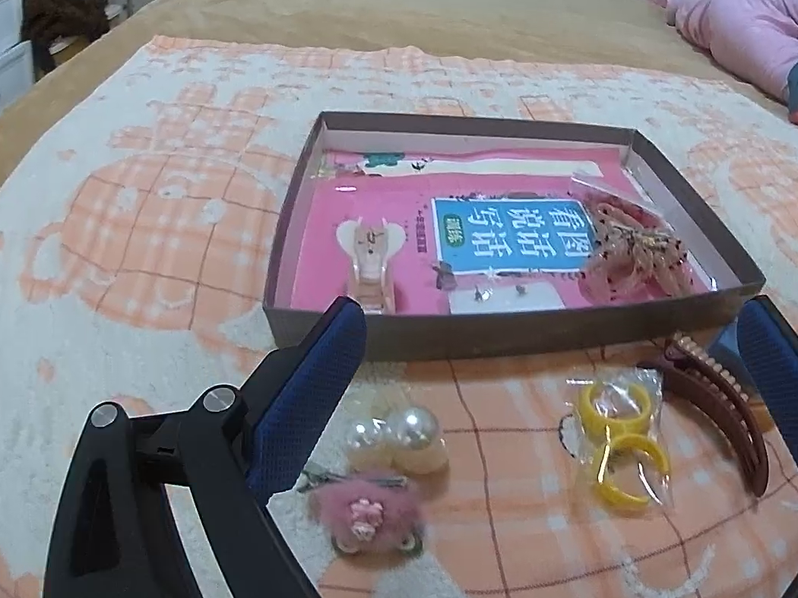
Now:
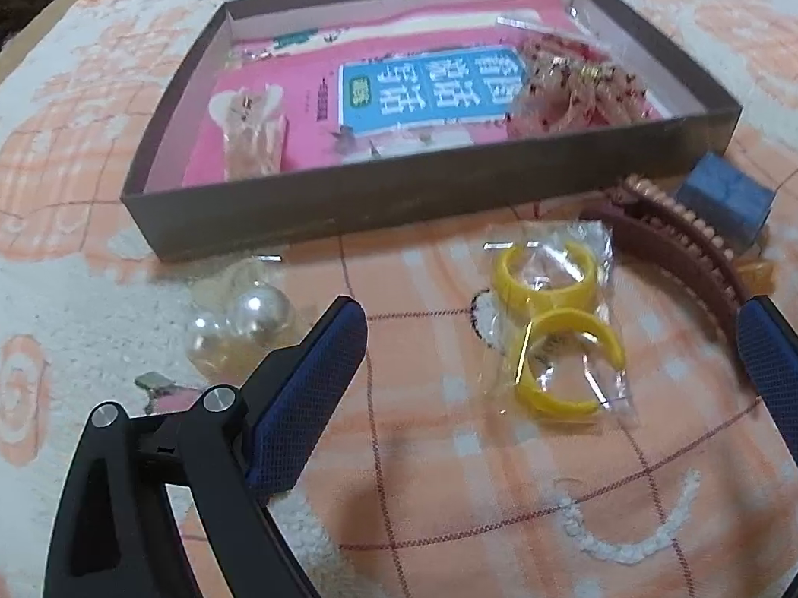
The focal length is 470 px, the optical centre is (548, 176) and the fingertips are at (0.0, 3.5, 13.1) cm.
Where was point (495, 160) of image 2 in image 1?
[578, 318]
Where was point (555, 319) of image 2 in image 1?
[624, 440]
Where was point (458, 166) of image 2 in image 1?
[550, 321]
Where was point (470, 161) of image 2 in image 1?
[560, 318]
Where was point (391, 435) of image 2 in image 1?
[503, 514]
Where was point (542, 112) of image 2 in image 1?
[608, 270]
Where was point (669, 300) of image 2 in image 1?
[698, 428]
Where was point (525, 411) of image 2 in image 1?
[598, 501]
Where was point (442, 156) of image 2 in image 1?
[540, 314]
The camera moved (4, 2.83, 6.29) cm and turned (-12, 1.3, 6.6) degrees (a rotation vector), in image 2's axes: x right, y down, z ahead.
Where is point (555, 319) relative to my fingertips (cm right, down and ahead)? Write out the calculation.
In image 1: (624, 440)
Lens distortion: too large to triangulate
Depth by eye ≈ 14.9 cm
Right of the camera ≈ 0.2 cm
Down from the camera ≈ 4.7 cm
Offset = (right, down, depth) - fingertips = (0.2, 4.7, 14.9) - (0.0, 3.5, 13.1) = (0.2, 1.2, 1.8) cm
If I closed now, would that point be between the fingertips? maybe
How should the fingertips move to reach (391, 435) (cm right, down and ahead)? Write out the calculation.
In image 1: (503, 514)
Lens distortion: too large to triangulate
Depth by eye ≈ 12.3 cm
Right of the camera ≈ -4.9 cm
Down from the camera ≈ 8.0 cm
Offset = (right, down, depth) - fingertips = (-4.9, 8.0, 12.3) - (0.0, 3.5, 13.1) = (-4.9, 4.5, -0.8) cm
If I closed now, would that point be between the fingertips? no
